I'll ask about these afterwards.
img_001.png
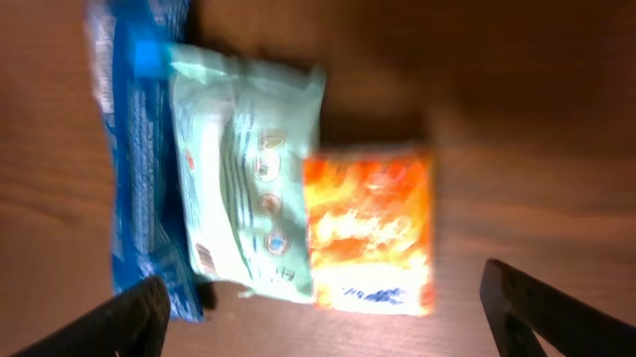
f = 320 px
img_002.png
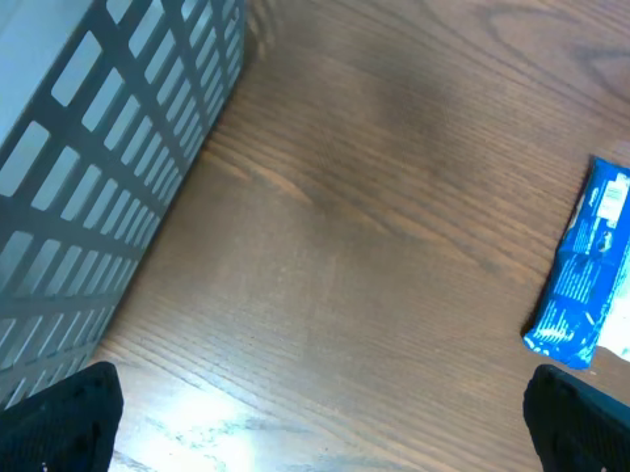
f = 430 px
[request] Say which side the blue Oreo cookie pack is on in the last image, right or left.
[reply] right
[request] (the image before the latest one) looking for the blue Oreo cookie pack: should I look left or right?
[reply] left
